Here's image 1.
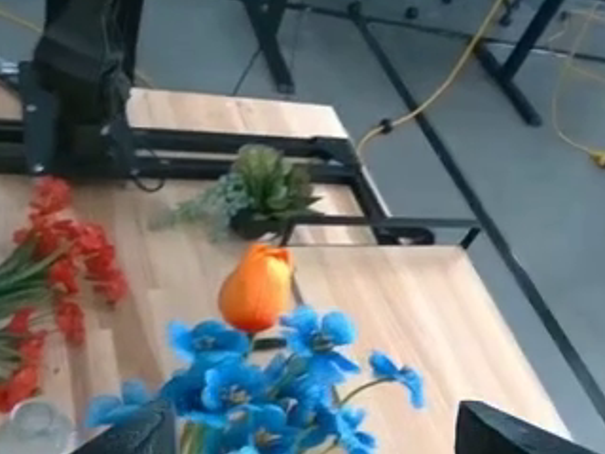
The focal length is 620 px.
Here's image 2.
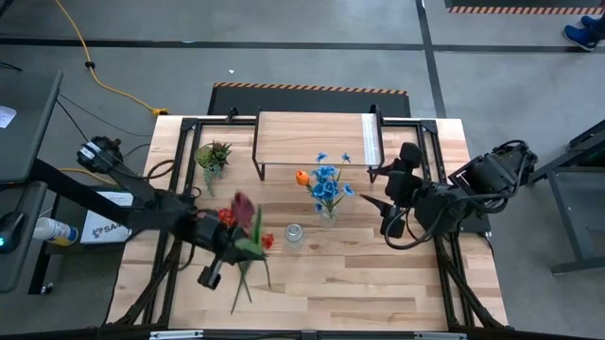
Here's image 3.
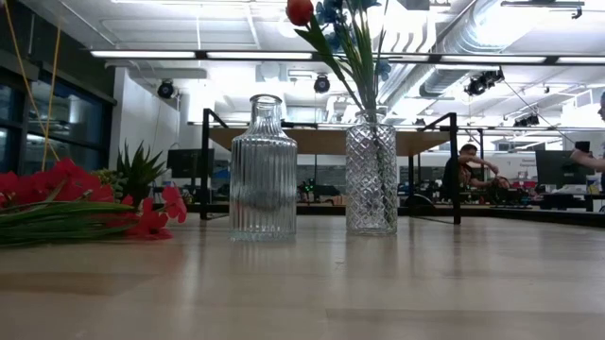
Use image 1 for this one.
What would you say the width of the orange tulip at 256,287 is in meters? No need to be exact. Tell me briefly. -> Close to 0.03 meters.
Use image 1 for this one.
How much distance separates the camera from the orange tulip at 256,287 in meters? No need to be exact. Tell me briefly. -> Roughly 0.29 meters.
